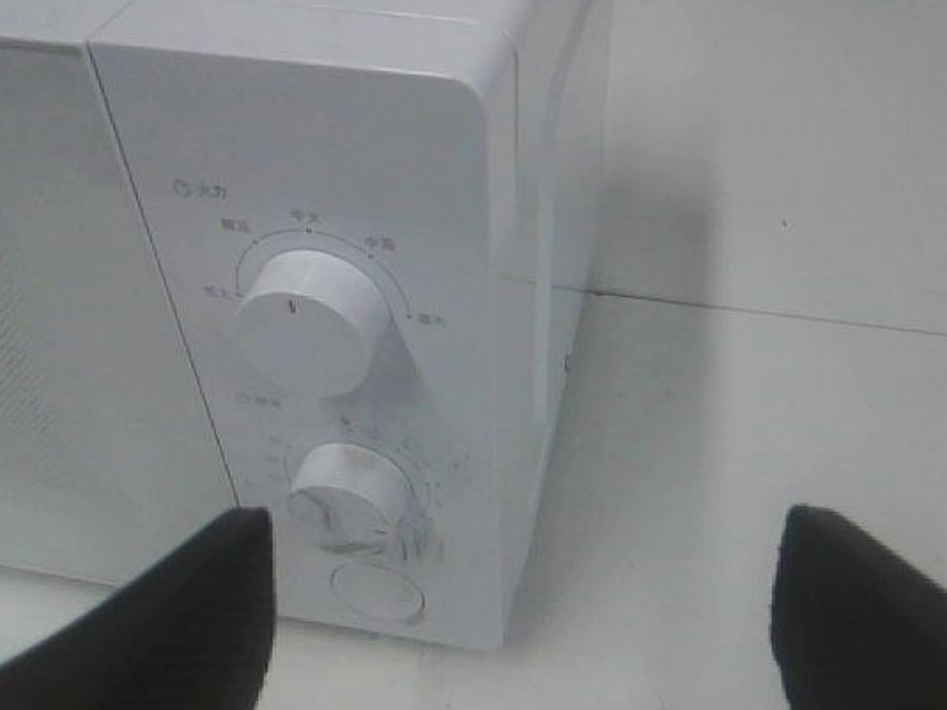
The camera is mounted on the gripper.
Pushing the knob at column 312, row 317 from its left side in the image, would it travel toward the middle or the edge of the photo?
Answer: The middle.
Would a gripper entering from the right border of the photo reach the knob sooner than one entering from the left border?
Answer: No.
Would the knob need a longer hook than the round button at column 372, row 588 to pull it in to the camera?
Answer: No.
